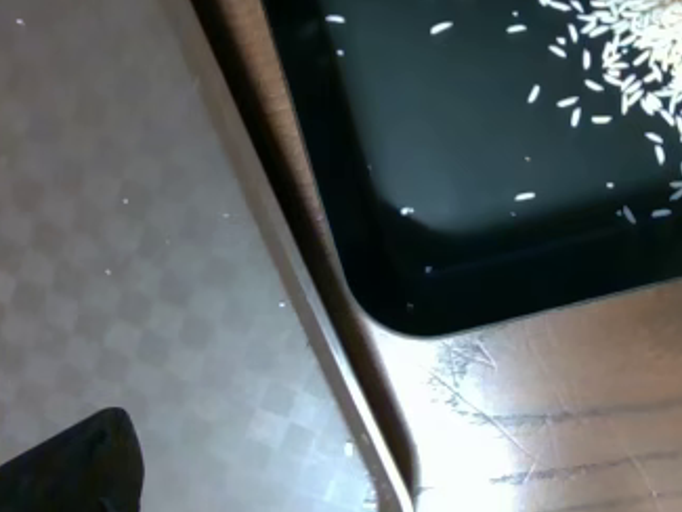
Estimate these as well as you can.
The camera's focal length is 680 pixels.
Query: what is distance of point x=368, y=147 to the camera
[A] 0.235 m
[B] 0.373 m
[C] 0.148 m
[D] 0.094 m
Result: [A] 0.235 m
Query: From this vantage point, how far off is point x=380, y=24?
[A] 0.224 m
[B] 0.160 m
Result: [A] 0.224 m
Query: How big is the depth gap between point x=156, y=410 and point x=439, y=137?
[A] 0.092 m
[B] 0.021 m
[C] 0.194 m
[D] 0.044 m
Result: [D] 0.044 m
